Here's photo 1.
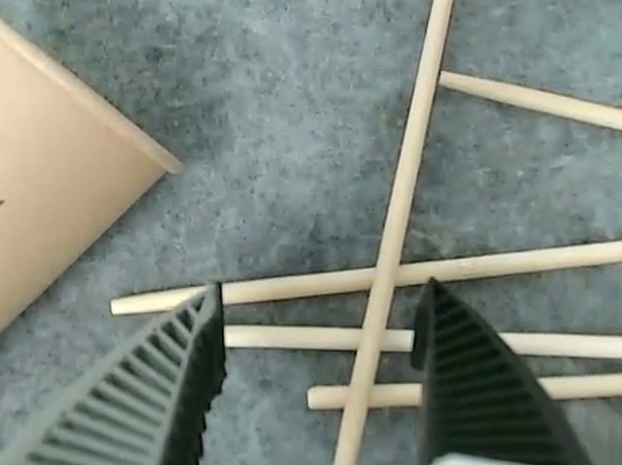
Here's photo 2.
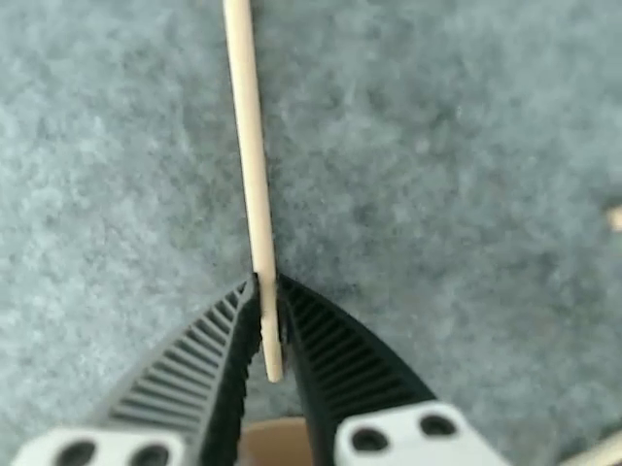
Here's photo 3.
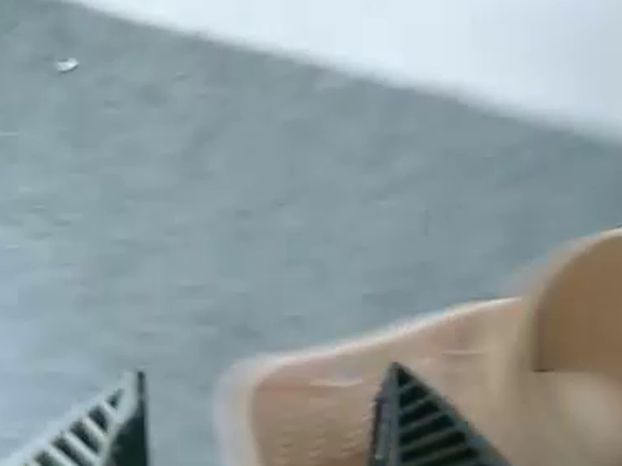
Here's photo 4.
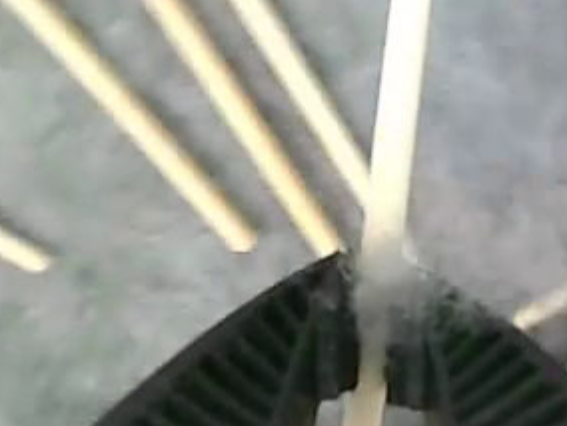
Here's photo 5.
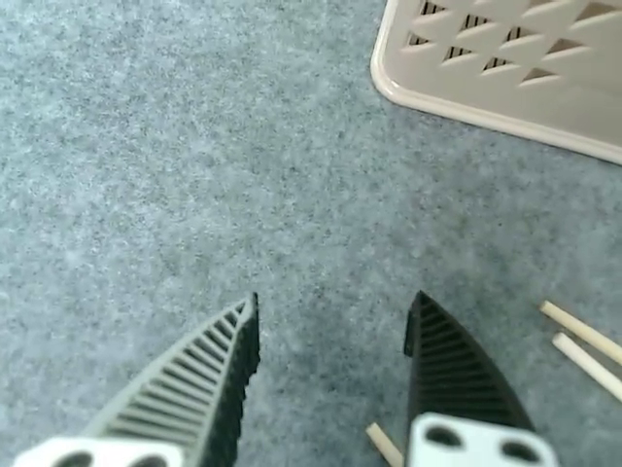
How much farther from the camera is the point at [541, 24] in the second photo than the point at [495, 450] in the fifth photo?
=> 2.4cm
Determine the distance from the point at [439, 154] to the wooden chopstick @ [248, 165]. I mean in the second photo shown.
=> ~4.6cm
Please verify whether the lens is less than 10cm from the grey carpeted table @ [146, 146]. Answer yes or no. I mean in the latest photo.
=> no
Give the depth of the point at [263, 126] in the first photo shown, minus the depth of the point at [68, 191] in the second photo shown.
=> 6.2cm
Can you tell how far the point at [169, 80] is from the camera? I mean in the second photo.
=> ~10.7cm
